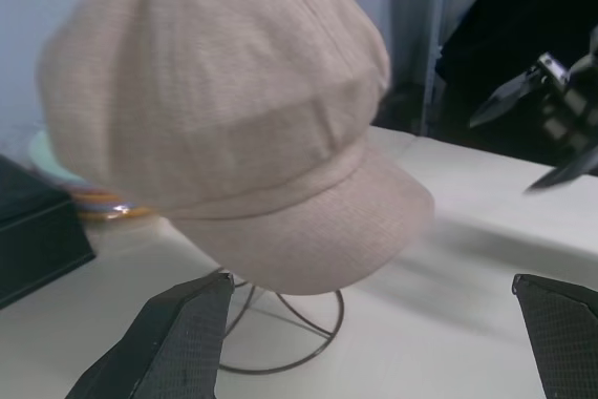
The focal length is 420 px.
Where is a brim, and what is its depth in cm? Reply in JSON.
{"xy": [313, 247], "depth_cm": 20.0}
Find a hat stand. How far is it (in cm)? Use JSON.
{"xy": [329, 335], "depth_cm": 36.0}
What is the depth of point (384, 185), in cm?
21.7
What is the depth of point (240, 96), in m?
0.154
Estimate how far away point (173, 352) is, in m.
0.069
